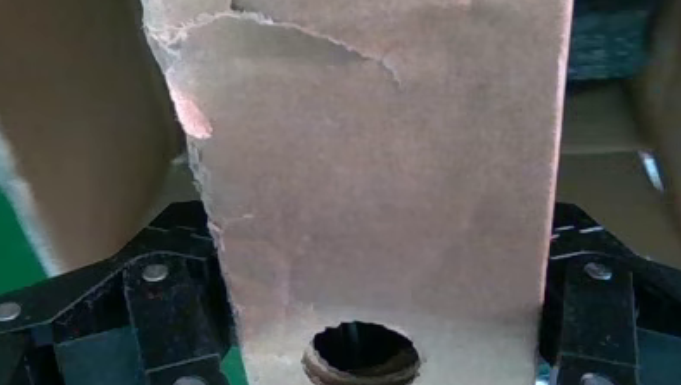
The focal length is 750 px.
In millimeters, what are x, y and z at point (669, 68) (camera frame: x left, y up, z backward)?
(-166, 63, -382)

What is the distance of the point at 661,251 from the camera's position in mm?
367

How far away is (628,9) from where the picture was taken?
0.376m

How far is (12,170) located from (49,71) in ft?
0.140

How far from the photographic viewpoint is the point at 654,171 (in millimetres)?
408

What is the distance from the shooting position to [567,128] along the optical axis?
44.1 centimetres

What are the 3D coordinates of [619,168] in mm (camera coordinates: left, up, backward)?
(-152, 14, -416)

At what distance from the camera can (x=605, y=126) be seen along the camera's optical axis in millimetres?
437

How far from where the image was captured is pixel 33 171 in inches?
10.77

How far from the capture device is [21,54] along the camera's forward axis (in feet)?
0.865

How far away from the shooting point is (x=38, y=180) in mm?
277

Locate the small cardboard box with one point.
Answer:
(360, 80)
